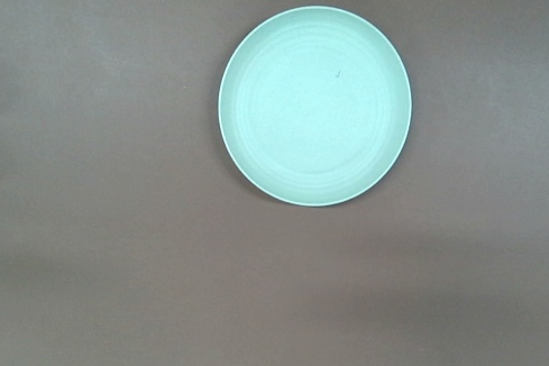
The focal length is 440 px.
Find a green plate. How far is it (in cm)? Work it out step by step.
Location: (314, 93)
Endpoints: (314, 7), (314, 206)
Size in the image = 206 − 7 = 199 px
Real size ≈ 22.8 cm
Depth = focal length × real size / size in the image = 440 × 22.8 / 199 = 50.4 cm
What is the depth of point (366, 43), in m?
0.503
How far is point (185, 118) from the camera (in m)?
0.528
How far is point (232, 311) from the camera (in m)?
0.586
